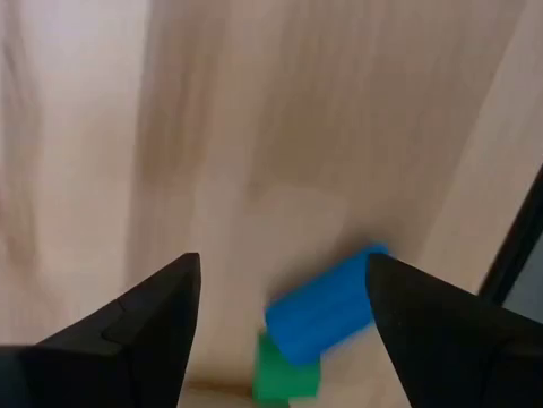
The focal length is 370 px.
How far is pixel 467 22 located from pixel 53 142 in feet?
0.540

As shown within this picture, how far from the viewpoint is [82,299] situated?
159 mm

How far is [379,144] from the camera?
15.9 cm

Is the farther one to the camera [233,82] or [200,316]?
[200,316]

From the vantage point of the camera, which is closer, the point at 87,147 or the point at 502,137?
the point at 87,147

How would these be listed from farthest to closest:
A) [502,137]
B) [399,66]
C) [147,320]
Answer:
[502,137] → [399,66] → [147,320]

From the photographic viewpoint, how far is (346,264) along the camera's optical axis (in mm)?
171

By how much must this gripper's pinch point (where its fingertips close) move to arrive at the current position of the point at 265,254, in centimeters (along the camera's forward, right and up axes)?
(5.9, -0.6, -0.3)

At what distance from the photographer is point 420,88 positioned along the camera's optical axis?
0.501 ft

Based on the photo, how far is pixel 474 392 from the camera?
0.209ft

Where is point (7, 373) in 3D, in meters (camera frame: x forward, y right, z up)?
(0.033, -0.026, -0.016)

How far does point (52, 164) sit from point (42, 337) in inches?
3.36

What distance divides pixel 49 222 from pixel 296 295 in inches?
4.40

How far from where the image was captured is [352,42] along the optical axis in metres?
0.140

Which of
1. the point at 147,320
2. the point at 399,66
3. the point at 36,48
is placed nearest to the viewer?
the point at 147,320

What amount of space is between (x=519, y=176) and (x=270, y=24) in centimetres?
13.6

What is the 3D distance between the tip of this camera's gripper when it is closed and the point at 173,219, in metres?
0.063

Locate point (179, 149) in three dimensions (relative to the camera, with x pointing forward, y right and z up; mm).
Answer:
(142, -37, 22)

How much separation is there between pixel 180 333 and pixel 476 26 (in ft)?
0.508

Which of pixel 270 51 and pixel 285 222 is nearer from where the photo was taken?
pixel 270 51

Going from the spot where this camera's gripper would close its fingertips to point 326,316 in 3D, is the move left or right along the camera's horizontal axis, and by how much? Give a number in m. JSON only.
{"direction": "right", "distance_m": 0.021}

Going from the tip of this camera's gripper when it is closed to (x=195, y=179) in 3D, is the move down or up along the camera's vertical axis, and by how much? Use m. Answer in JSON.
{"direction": "up", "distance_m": 0.030}

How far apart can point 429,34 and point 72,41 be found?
0.131 m

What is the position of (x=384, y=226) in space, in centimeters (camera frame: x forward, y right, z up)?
(17.5, 5.2, -1.0)

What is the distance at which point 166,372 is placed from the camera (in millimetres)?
75

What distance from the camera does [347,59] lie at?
142 mm

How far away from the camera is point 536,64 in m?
0.158
